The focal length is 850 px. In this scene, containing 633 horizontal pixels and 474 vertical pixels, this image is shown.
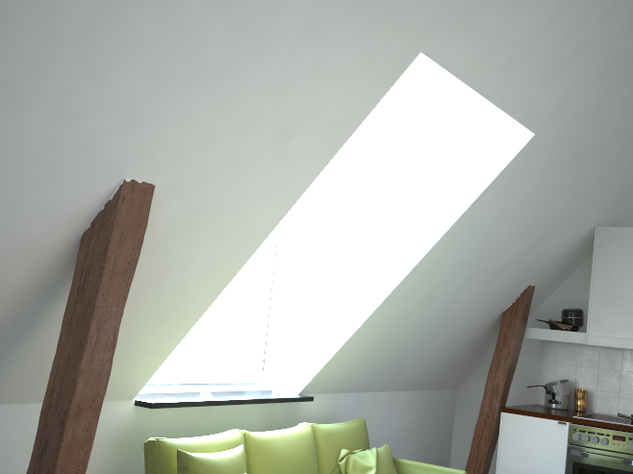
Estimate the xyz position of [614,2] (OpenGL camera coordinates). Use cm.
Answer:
(147, 116, -422)

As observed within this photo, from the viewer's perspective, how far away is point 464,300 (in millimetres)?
5945

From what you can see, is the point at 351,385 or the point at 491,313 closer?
the point at 351,385

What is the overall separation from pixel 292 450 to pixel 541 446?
2.38m

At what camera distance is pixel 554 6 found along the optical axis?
3926mm

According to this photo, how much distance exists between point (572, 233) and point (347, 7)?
12.3 ft

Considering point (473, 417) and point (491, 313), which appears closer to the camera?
point (491, 313)

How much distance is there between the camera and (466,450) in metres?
7.29

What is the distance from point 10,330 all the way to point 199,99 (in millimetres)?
1159

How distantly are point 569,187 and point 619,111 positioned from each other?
635 millimetres

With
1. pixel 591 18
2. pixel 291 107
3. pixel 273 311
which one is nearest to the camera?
pixel 291 107

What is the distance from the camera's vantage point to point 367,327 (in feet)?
17.3

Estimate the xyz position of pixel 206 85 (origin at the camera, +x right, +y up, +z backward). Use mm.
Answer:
(-377, 521, -2962)

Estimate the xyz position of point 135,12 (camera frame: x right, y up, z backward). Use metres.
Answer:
(-0.54, 0.67, -2.57)

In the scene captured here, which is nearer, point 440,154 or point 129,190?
point 129,190

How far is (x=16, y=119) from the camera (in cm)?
260

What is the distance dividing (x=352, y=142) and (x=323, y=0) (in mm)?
2414

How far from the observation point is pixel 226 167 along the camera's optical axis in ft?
11.0

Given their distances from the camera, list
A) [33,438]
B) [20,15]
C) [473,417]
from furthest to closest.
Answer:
[473,417] > [33,438] > [20,15]

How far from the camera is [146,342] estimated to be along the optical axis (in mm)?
3895

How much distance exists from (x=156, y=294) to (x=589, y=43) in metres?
2.53

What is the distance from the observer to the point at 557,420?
6.16 metres

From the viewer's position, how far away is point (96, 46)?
2.58 meters
